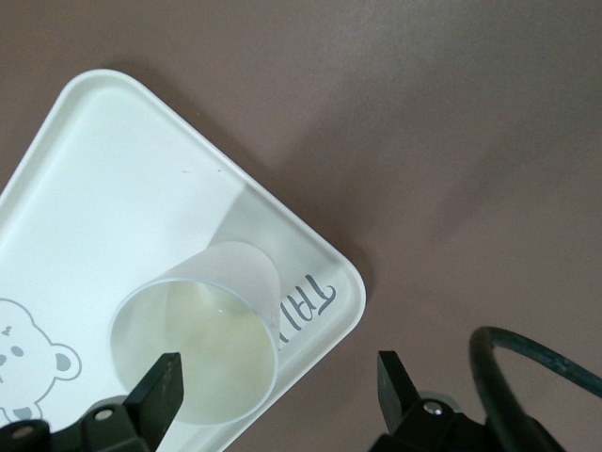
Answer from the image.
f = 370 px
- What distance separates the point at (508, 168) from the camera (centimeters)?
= 21.0
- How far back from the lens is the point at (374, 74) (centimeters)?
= 20.2
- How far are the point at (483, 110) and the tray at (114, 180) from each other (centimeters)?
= 22.3
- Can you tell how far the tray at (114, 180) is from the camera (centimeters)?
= 22.5
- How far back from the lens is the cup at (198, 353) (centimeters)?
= 20.3
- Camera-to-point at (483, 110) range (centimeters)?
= 20.3
